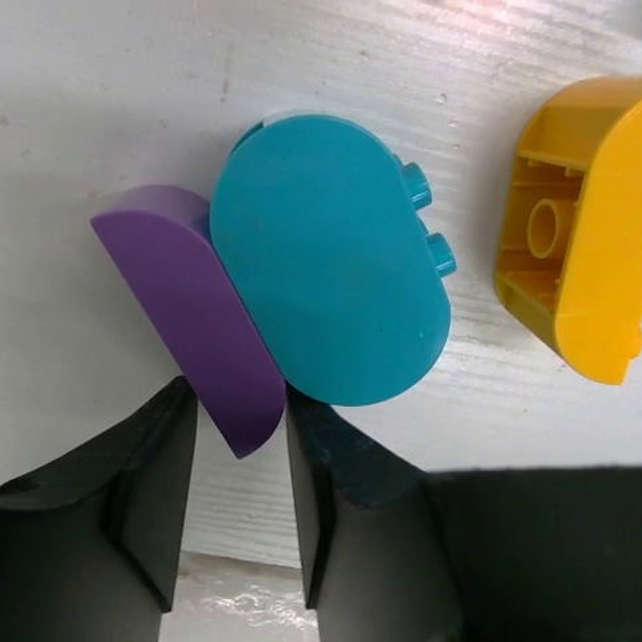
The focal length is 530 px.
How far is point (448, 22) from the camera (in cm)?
11.5
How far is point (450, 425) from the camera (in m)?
0.157
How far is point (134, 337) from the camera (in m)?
0.145
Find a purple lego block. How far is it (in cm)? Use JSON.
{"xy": [154, 233], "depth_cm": 10.4}
